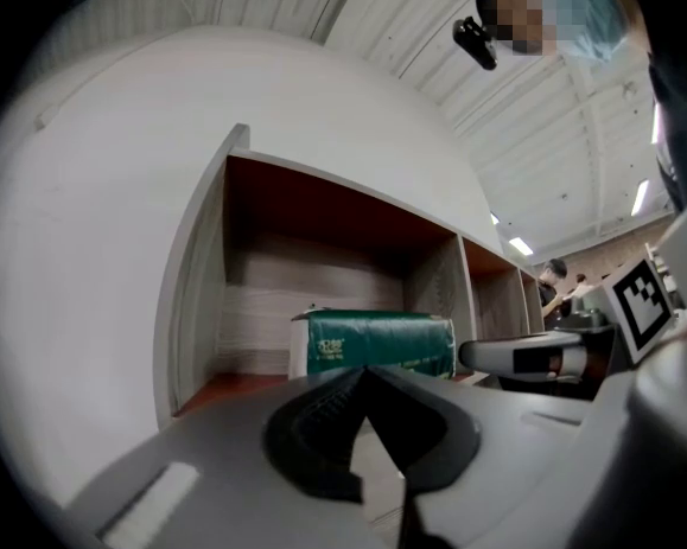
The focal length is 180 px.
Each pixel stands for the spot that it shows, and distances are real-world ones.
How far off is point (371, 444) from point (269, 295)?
289mm

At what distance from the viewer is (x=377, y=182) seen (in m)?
0.400

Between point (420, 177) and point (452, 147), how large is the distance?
63.4 cm

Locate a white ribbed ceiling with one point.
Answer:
(547, 109)

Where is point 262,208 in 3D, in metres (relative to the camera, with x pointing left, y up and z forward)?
(0.100, 0.082, 0.207)

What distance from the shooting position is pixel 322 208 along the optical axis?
20.7 centimetres

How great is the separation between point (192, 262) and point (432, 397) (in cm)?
17.0

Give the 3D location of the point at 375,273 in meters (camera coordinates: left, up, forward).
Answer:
(-0.058, 0.002, 0.321)

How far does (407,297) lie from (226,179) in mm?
322

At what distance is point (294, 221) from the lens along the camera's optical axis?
0.775 ft

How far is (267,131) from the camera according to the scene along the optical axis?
0.315 meters

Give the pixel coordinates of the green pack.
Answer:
(380, 339)

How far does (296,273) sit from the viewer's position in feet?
0.865

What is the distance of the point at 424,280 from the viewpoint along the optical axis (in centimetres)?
28.8

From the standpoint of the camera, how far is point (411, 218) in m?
0.216

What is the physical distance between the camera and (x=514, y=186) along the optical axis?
1.467 m

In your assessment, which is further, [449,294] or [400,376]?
[449,294]

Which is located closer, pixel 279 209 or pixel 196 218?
pixel 196 218

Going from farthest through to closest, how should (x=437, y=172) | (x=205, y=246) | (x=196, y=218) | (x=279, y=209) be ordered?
(x=437, y=172)
(x=279, y=209)
(x=205, y=246)
(x=196, y=218)
